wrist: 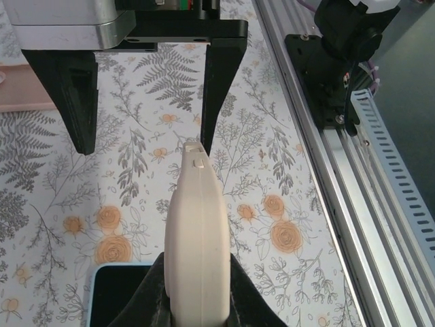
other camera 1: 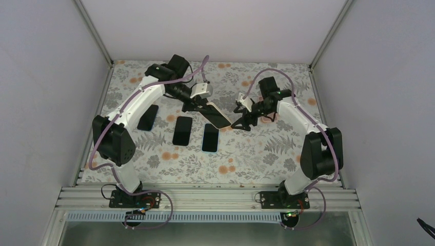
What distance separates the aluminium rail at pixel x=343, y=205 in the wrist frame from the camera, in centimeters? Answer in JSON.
{"result_cm": 40.2}
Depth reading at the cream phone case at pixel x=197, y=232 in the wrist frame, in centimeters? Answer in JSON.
{"result_cm": 5.9}
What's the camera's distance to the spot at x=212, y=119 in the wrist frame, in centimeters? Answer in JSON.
{"result_cm": 18.8}
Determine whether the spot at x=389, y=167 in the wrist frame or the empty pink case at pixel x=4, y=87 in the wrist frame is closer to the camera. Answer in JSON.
{"result": "empty pink case at pixel x=4, y=87 in the wrist frame"}
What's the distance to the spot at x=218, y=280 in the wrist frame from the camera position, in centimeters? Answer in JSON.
{"result_cm": 5.8}
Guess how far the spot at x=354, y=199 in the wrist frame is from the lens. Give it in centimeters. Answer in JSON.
{"result_cm": 41.1}
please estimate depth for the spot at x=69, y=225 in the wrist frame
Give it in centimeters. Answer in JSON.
{"result_cm": 31.4}
